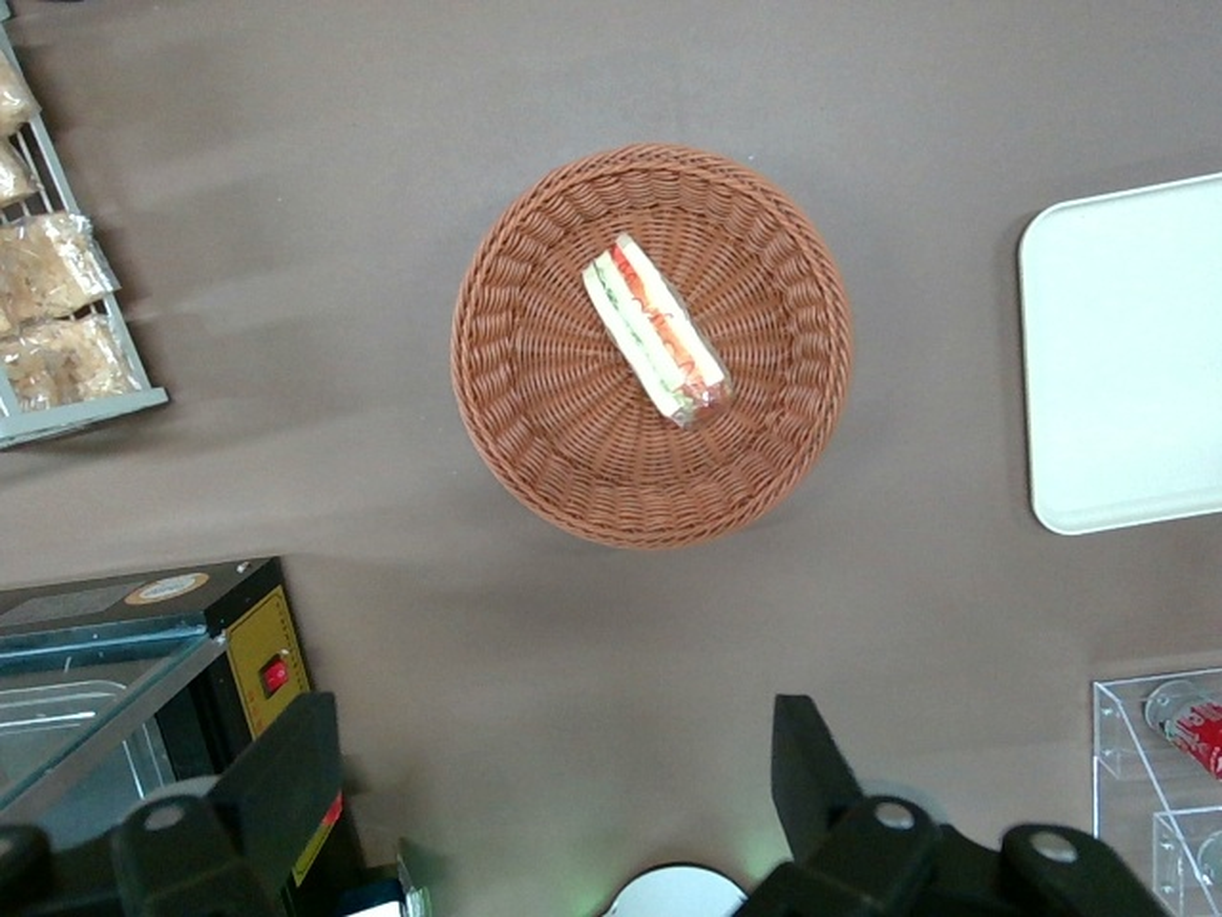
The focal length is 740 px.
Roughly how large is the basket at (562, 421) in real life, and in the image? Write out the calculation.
Real span ≈ 29.3 cm
Edges: (652, 144), (652, 547)
Span in the image = 547 − 144 = 403 px
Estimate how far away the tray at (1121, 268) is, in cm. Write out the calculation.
Real span ≈ 26.5 cm
Edges: (1120, 193), (1120, 526)
Span in the image = 526 − 193 = 333 px
Depth = focal length × real span / span in the image = 740 × 26.5 / 333 = 58.9 cm
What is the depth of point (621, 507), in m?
0.596
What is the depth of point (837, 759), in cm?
12.1
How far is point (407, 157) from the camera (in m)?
0.569
